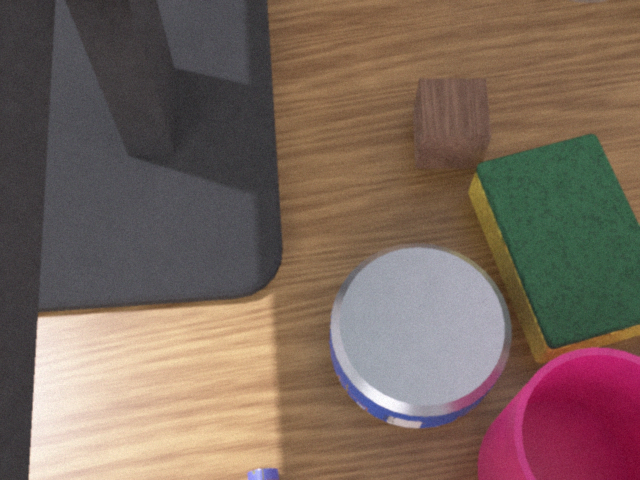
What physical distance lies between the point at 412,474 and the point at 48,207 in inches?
9.05

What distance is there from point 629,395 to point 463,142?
5.96 inches

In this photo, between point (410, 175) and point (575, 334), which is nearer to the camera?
point (575, 334)

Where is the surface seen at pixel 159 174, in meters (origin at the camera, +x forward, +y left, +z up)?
(0.469, 0.085, 0.035)

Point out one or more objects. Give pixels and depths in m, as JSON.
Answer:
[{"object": "sponge", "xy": [562, 244], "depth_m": 0.430}, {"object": "can", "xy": [419, 335], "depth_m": 0.408}]

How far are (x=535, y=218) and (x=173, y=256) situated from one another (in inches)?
7.20

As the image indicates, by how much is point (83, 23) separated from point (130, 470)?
206 millimetres

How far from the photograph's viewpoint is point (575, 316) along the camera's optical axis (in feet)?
1.364

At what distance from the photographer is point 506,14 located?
0.524 m

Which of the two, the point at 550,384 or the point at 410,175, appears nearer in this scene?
the point at 550,384

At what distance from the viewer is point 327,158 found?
48.5 cm

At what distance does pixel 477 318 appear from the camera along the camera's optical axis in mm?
412

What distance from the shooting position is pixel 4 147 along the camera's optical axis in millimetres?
271

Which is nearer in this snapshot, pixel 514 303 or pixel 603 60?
pixel 514 303

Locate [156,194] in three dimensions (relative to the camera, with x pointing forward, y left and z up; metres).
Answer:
(0.465, 0.086, 0.024)

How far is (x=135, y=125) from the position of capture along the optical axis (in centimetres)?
44.6

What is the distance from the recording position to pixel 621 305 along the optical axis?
1.371 ft

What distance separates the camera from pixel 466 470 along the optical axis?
0.419 metres
